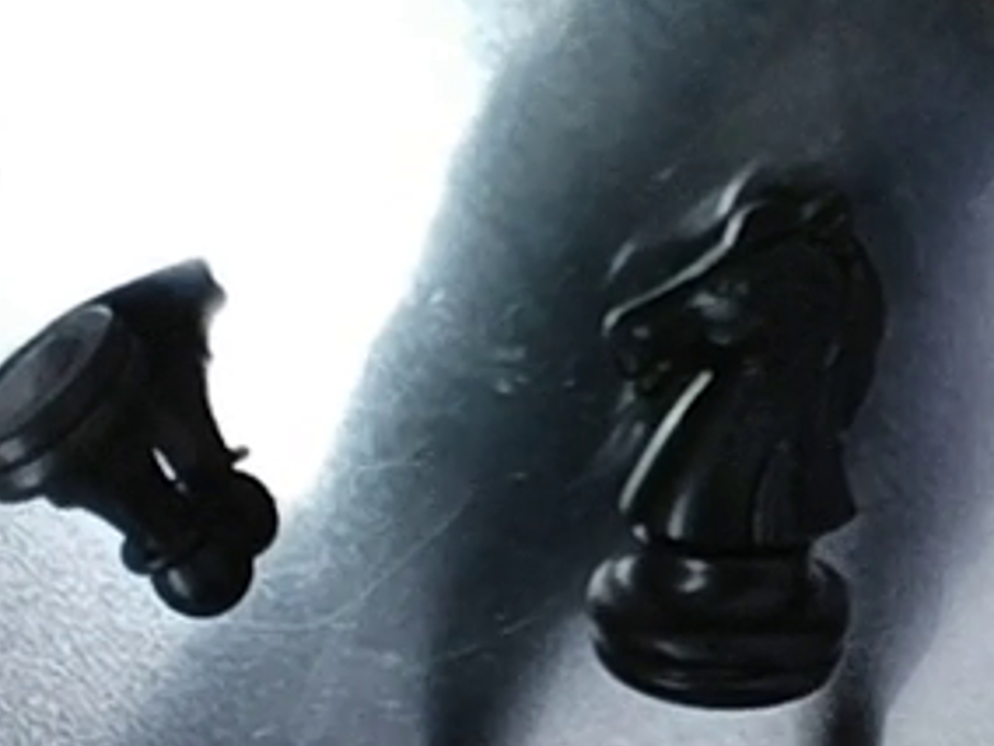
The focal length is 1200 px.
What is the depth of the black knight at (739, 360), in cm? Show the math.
Physical size ≈ 3.5 cm
Edges: (699, 704), (761, 175)
Size in the image = √((761 - 699)² + (704 - 175)²) = 533 px
Distance = focal length · physical size / size in the image = 1200 · 3.5 / 533 = 7.9 cm
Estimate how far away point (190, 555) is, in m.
0.083
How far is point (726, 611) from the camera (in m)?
0.074
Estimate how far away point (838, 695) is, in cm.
9.4
